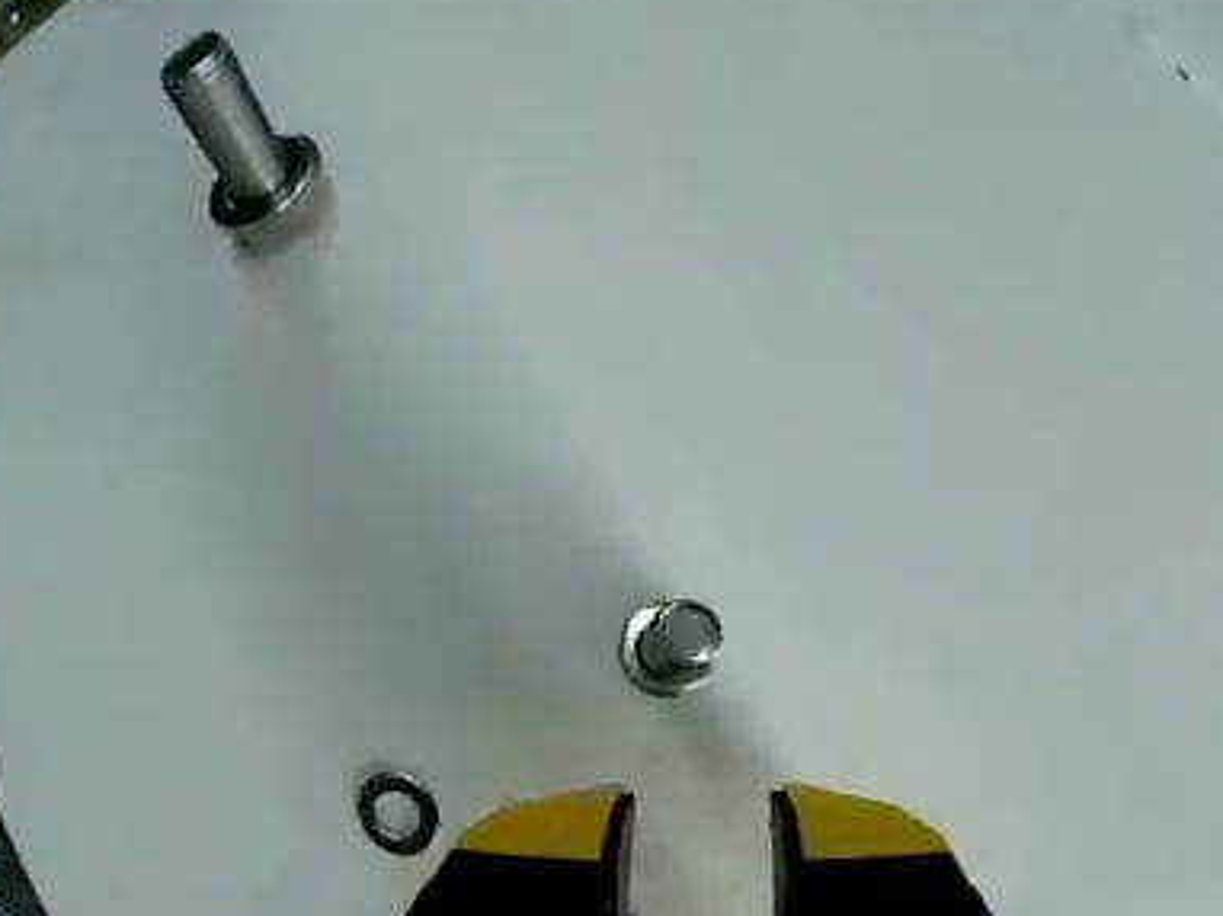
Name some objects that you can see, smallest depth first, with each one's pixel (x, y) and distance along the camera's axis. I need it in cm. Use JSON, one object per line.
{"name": "metal bolt", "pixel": [670, 648], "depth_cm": 14.0}
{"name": "metal bolt", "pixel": [264, 180], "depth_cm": 14.0}

